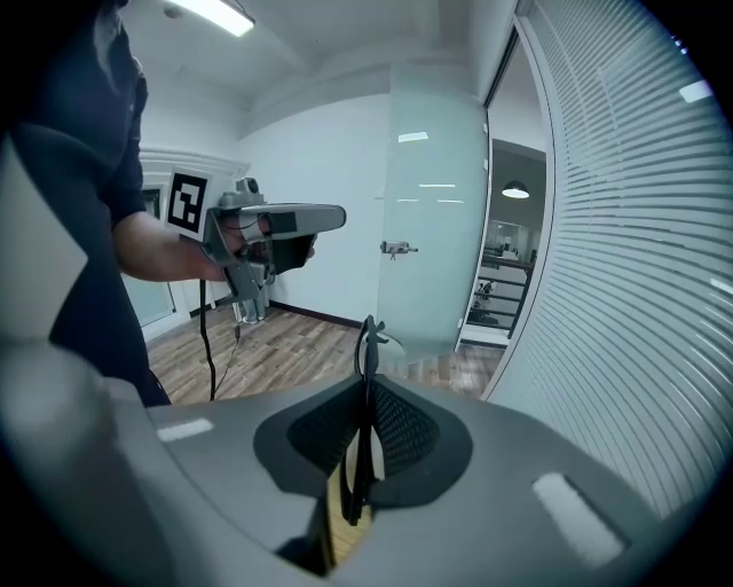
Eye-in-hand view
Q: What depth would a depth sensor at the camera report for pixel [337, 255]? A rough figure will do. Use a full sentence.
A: Along the camera's viewing axis, pixel [337, 255] is 1.8 m out.
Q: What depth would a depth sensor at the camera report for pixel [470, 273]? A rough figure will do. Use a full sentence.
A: Along the camera's viewing axis, pixel [470, 273] is 1.4 m out.
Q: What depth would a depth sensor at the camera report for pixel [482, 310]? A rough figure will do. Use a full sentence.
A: Along the camera's viewing axis, pixel [482, 310] is 1.7 m out.
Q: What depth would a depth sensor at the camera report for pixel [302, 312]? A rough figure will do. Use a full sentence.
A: Along the camera's viewing axis, pixel [302, 312] is 2.2 m out.
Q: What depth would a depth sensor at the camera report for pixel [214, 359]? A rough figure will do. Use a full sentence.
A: Along the camera's viewing axis, pixel [214, 359] is 1.2 m out.
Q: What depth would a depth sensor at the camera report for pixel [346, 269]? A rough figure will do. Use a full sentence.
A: Along the camera's viewing axis, pixel [346, 269] is 1.8 m out.
